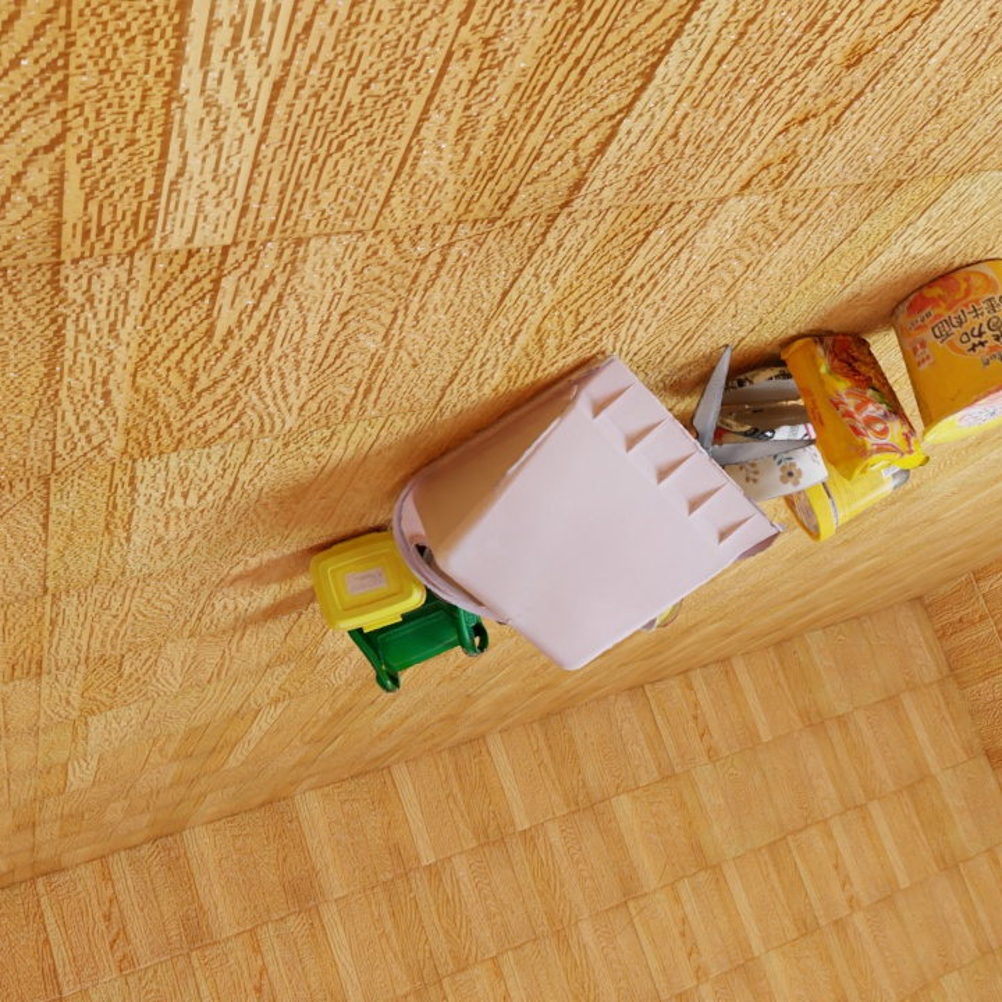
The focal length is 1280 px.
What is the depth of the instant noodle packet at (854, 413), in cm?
105.0
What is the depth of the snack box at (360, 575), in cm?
114.4
